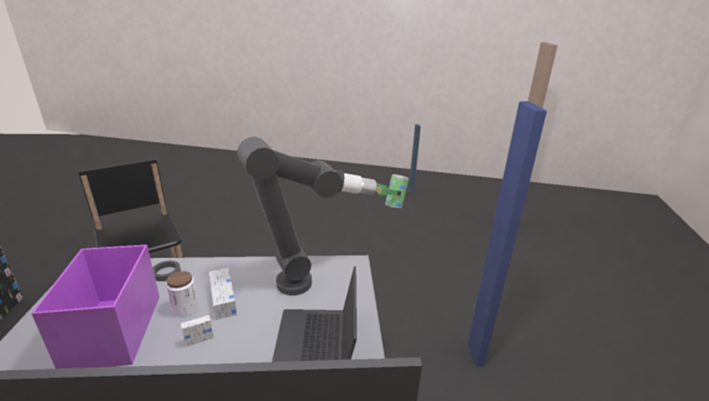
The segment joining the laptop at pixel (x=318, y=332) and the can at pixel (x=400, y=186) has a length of 0.60 metres.
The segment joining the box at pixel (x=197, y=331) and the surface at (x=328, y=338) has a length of 0.40 metres.
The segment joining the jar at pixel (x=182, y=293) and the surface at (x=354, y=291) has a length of 0.57 metres.
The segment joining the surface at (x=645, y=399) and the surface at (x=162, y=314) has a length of 2.34 metres.
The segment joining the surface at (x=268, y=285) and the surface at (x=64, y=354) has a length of 0.63 metres.
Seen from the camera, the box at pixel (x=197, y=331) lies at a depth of 1.24 metres.
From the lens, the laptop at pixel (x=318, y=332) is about 1.30 metres away.
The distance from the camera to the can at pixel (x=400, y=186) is 1.53 metres.
